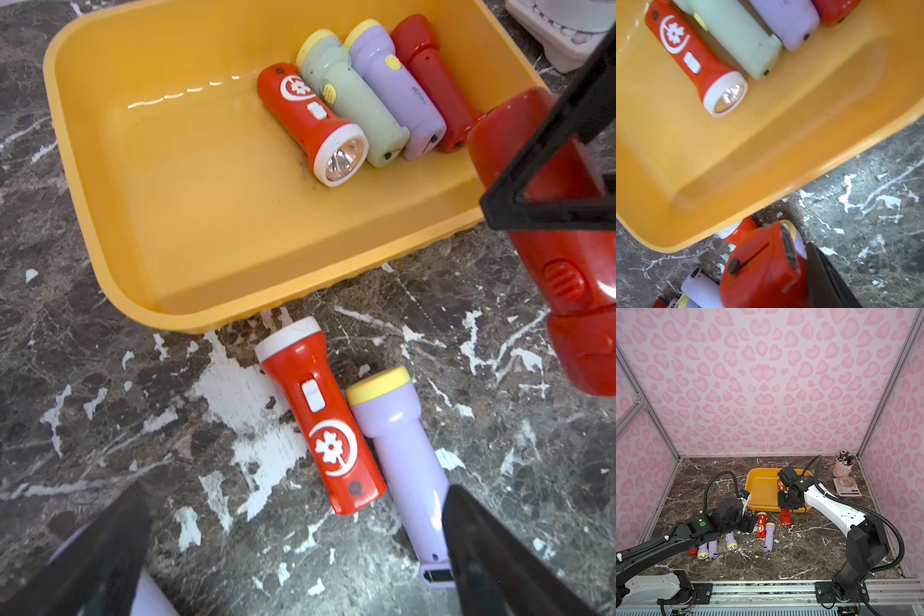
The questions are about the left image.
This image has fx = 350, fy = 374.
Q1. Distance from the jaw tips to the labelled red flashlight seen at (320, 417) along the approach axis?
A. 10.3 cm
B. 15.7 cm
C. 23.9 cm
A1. A

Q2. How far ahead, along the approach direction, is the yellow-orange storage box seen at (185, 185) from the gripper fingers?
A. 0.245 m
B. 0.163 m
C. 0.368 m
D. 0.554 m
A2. A

